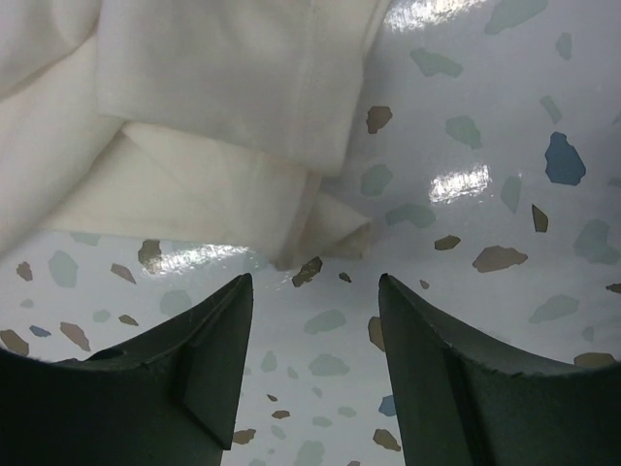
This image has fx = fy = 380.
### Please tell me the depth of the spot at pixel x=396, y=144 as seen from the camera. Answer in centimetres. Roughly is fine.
Approx. 14cm

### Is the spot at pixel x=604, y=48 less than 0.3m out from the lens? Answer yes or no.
Yes

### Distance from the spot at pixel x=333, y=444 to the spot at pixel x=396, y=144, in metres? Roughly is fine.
Approx. 0.17m

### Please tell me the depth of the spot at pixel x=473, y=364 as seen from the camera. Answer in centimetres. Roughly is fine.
Approx. 6cm

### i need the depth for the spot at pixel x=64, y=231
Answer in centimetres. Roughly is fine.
Approx. 18cm

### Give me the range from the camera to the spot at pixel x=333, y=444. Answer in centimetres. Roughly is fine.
Approx. 21cm

